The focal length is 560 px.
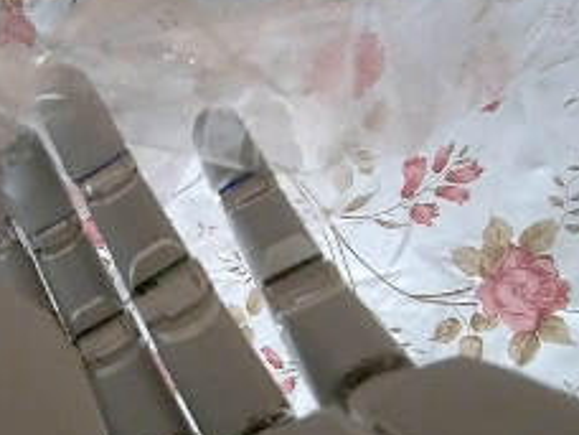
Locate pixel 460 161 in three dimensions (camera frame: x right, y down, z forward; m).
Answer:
(0.121, -0.035, 0.528)

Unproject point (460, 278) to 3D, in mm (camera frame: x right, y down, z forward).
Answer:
(127, 49, 530)

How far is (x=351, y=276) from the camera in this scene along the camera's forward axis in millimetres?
550

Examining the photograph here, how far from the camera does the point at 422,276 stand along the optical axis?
21.11 inches

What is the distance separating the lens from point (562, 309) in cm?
51.5

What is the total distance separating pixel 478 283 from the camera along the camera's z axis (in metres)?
0.527

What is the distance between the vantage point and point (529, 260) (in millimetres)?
520

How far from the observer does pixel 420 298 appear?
537 mm

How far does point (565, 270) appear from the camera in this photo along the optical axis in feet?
1.688

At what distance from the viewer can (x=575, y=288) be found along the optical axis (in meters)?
0.513

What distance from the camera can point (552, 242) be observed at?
20.30 inches

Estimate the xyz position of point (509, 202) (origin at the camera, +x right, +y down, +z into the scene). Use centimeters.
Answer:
(15.3, -0.5, 52.2)
